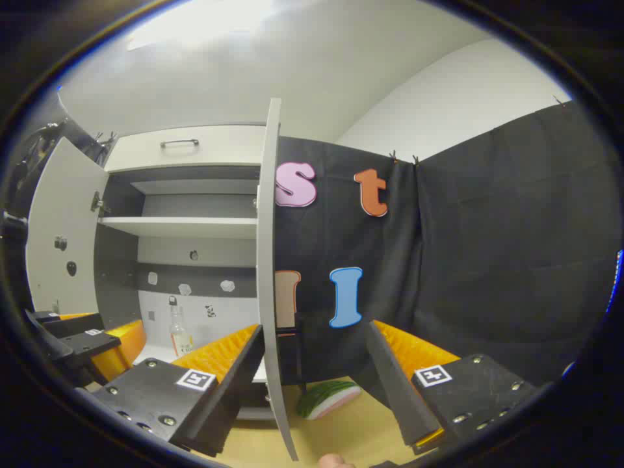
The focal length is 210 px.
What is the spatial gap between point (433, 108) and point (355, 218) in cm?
121.1

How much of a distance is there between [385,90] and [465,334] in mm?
2316

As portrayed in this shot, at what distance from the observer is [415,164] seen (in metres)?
1.066

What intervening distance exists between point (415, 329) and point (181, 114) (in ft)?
9.637

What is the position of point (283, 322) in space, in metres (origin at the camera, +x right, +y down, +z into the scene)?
(-0.112, 0.391, 0.742)

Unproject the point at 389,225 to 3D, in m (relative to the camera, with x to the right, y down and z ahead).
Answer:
(0.357, -0.044, 0.915)

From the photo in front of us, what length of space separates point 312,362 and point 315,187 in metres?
0.869

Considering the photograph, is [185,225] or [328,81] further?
[328,81]

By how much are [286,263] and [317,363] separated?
517mm

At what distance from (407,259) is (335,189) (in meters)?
0.489

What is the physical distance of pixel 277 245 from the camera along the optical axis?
803 millimetres

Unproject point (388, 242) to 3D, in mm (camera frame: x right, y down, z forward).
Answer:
(346, 41, 894)

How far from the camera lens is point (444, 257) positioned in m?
0.762

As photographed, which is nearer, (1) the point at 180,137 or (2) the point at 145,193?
(1) the point at 180,137

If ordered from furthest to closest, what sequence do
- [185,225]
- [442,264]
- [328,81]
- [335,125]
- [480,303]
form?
[335,125], [328,81], [442,264], [480,303], [185,225]

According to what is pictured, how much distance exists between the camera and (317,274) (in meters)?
0.806

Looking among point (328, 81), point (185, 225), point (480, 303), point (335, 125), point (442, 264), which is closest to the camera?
point (185, 225)

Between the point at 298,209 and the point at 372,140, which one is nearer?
the point at 298,209

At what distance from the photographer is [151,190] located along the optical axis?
584mm

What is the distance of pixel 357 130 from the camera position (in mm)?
2057

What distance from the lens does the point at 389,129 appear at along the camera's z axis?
154.3 centimetres

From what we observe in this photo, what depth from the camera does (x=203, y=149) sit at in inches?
18.51

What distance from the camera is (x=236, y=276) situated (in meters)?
0.751
